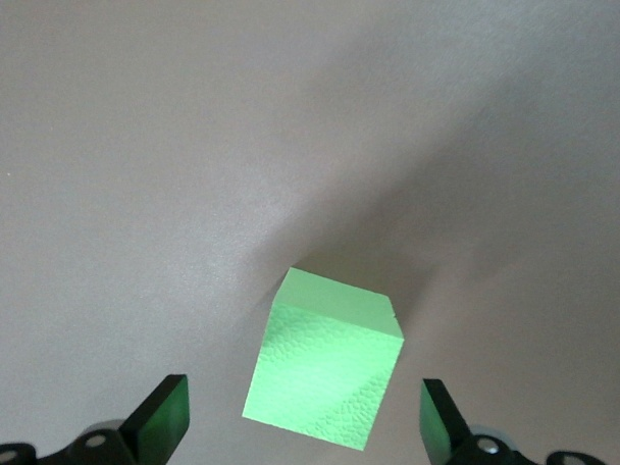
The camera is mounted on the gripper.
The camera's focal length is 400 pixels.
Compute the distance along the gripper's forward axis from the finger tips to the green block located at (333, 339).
1.5 cm
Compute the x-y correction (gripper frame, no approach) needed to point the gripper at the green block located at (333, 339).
1.2 cm to the right, 2.1 cm up
